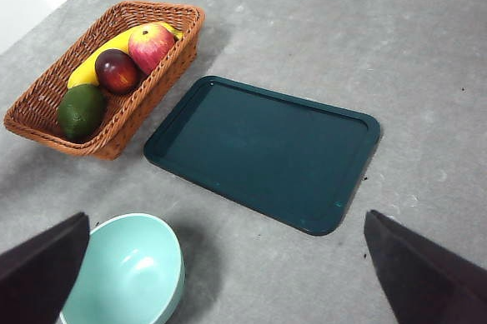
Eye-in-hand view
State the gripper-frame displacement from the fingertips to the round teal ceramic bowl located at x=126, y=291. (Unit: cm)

My fingers reach the round teal ceramic bowl once I move 10.3 cm to the left, 21.9 cm down and 19.6 cm forward.

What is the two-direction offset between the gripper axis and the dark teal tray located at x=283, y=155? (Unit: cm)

The in-plane displacement from the gripper axis to the dark teal tray located at x=283, y=155 amounts to 6.8 cm to the right and 11.5 cm down.

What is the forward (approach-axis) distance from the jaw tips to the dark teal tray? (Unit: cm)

The approach depth from the fingertips to the dark teal tray is about 30.3 cm.

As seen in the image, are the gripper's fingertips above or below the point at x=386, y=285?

In the image, the gripper's fingertips are above the point at x=386, y=285.

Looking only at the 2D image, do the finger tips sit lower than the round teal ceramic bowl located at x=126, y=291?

No.

